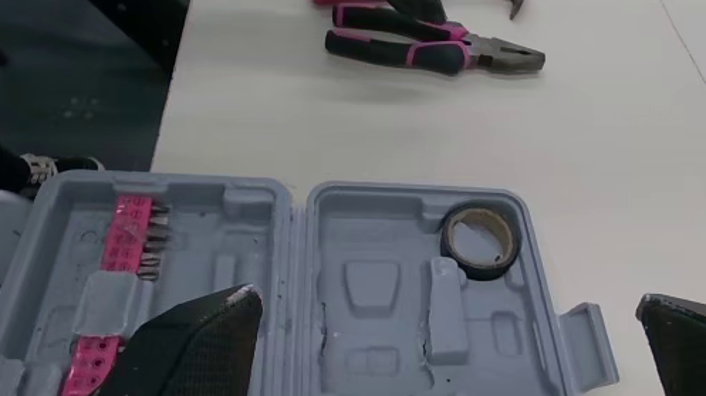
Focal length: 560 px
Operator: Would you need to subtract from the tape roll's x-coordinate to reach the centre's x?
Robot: yes
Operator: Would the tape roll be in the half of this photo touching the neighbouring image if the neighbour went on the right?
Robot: yes
